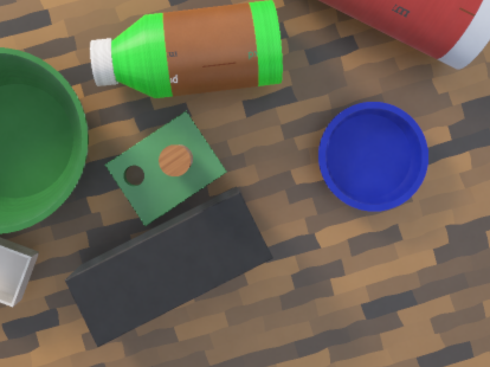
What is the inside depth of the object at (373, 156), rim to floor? 1.3 cm
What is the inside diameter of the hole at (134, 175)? 1.4 cm
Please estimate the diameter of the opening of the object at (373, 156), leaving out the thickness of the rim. 6.4 cm
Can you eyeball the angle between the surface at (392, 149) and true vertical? 90°
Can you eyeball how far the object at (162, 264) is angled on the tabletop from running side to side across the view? 27°
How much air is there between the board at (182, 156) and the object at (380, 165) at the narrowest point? 6.1 cm
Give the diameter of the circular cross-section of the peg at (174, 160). 1.8 cm
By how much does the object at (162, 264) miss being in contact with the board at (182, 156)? 0.4 cm
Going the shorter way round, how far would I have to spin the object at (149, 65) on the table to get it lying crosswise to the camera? 7°
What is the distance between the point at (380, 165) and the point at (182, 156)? 15.1 cm
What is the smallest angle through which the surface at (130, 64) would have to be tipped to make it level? 35°
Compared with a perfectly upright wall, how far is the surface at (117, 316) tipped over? 90°
